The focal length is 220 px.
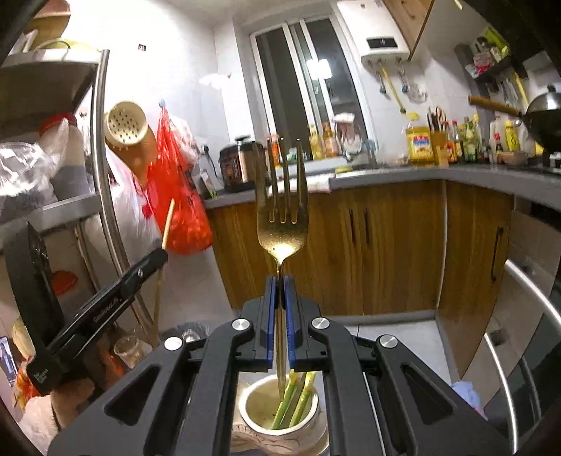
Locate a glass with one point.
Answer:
(126, 351)

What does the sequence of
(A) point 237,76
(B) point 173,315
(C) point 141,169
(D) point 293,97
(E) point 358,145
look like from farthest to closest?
(D) point 293,97 → (A) point 237,76 → (E) point 358,145 → (B) point 173,315 → (C) point 141,169

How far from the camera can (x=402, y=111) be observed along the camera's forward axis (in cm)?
105.4

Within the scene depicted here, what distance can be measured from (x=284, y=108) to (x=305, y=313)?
1707 mm

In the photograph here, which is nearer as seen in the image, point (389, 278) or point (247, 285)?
point (389, 278)

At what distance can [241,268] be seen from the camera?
1.16 m

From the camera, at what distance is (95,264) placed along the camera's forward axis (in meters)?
0.54

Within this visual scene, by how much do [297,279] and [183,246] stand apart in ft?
1.86

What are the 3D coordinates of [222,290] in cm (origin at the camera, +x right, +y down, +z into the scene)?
(-33.2, 35.8, 122.6)

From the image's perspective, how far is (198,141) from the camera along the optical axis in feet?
3.70

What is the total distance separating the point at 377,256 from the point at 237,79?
146.1 centimetres

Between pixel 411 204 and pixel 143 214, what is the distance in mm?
1008

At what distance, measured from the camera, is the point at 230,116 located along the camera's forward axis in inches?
53.78

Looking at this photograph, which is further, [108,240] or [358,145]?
[358,145]

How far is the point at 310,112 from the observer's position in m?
1.43

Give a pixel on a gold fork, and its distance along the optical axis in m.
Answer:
[281,225], 0.127 m

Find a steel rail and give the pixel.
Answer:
(532, 286)

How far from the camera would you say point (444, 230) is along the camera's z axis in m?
0.73

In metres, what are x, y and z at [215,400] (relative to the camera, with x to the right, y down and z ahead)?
(-0.017, 0.047, 0.044)

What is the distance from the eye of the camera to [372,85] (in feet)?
3.54
